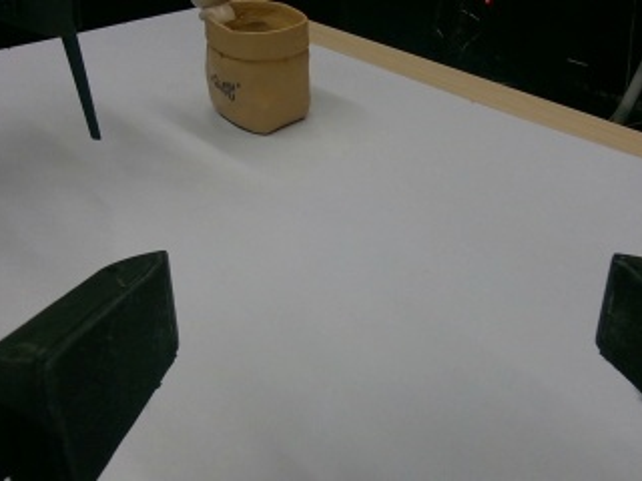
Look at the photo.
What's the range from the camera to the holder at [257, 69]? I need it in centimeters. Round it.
30 centimeters

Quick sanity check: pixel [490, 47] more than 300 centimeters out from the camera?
No

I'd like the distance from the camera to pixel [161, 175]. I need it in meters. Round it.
0.30 meters

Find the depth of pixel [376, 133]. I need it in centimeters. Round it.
34 centimeters

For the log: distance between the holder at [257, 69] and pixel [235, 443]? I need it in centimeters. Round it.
24 centimeters

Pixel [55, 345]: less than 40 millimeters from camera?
No

